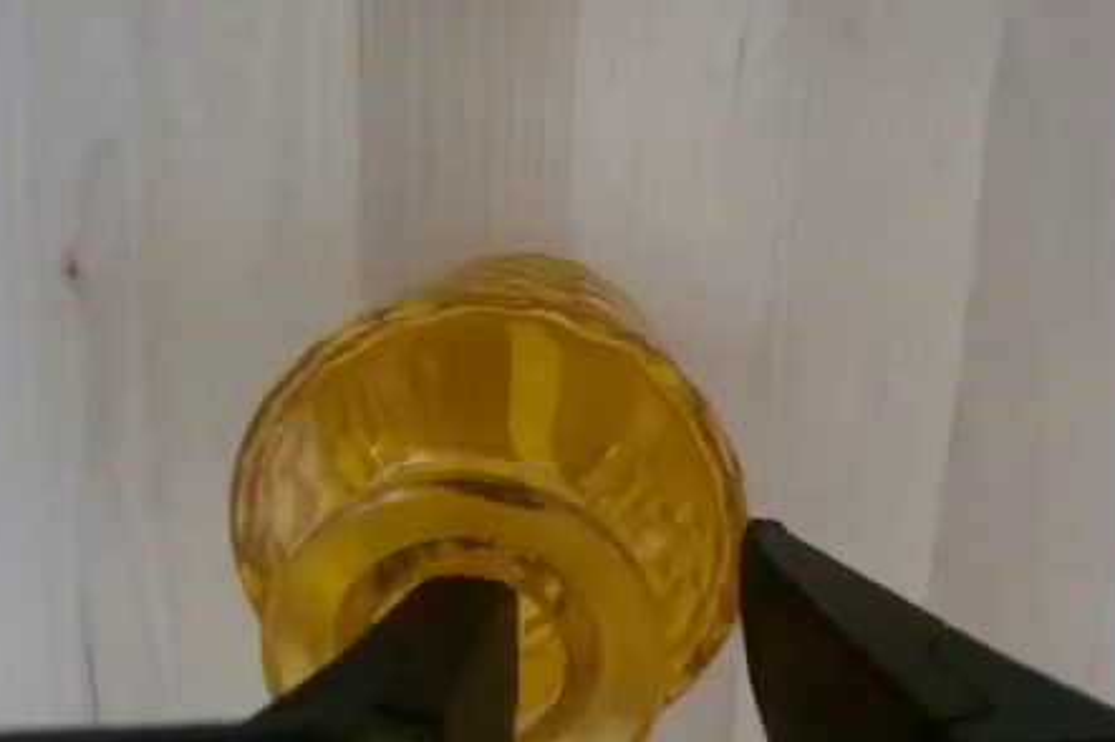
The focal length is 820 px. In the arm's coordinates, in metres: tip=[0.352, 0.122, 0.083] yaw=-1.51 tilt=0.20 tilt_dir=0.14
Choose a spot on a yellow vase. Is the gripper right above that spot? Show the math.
Yellow vase: at (485, 440)
Spot straight below the gripper: (629, 574)
Offset right in the picture ≈ -0.019 m
Offset up in the picture ≈ 0.019 m
Picture right, in the arm's axes = (cos(yaw), sin(yaw)) = (cos(-1.51), sin(-1.51)) = (0.061, -0.998)
Picture up, in the arm's axes = (-sin(yaw), cos(yaw)) = (0.998, 0.061)
Move = offset right × picture right + offset up × picture up = -0.019 × (0.061, -0.998) + 0.019 × (0.998, 0.061) = (0.018, 0.020) m
Goal = tip + move = (0.352, 0.122) + (0.018, 0.020) = (0.370, 0.142) m
Distance to move = √(0.018² + 0.020²) = 0.027 m
Lined up (within 0.02 m)? 0.027 ≥ 0.02, so no
